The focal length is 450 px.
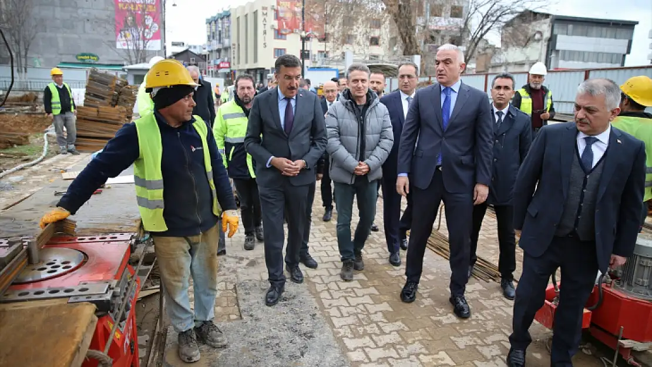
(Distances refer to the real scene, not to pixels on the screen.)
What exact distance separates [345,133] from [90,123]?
34.8 feet

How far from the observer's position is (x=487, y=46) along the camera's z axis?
3441 centimetres

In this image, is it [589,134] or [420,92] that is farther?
[420,92]

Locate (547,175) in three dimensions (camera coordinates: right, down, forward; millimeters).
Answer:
(1486, -51, 3039)

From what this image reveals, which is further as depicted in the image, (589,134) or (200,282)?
(200,282)

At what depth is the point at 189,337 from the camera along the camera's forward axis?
334 centimetres

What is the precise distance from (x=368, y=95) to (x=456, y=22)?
102ft

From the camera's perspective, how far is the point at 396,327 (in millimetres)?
3809

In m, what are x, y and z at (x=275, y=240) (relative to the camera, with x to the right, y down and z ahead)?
(-0.47, 0.53, 4.24)

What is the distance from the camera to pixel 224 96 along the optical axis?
725 inches

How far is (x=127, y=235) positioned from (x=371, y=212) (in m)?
2.66

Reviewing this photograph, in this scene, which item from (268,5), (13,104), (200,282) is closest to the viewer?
(200,282)

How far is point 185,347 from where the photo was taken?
329 centimetres

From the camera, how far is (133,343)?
2.72m

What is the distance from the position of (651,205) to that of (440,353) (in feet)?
20.2

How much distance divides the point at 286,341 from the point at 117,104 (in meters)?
12.6

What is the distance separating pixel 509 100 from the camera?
4.58 m

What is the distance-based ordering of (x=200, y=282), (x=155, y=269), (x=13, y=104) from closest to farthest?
(x=200, y=282) → (x=155, y=269) → (x=13, y=104)

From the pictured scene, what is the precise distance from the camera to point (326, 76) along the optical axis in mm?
24875

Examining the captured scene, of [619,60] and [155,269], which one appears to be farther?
[619,60]

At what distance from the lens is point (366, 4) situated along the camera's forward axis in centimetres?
2739

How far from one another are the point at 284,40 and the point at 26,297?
69773mm

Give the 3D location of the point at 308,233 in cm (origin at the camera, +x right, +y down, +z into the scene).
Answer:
(-21, 57, 521)
